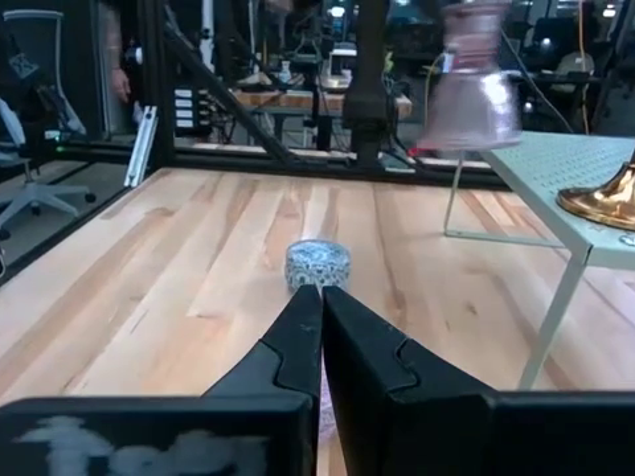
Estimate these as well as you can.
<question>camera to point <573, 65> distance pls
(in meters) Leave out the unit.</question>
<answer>3.67</answer>
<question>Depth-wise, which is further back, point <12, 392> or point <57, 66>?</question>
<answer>point <57, 66></answer>
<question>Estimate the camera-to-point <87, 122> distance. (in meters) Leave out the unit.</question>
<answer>2.83</answer>
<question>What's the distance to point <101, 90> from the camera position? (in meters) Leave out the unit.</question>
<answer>3.05</answer>
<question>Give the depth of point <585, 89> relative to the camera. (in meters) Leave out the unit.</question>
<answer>3.66</answer>
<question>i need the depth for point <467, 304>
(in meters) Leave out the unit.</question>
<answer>0.42</answer>
